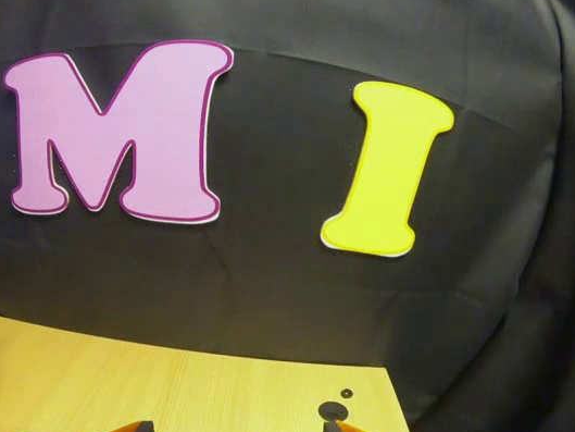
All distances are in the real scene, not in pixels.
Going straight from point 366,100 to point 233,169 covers 18cm.
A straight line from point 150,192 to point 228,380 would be 32cm long.
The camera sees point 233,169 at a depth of 40cm.
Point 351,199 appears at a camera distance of 42cm.
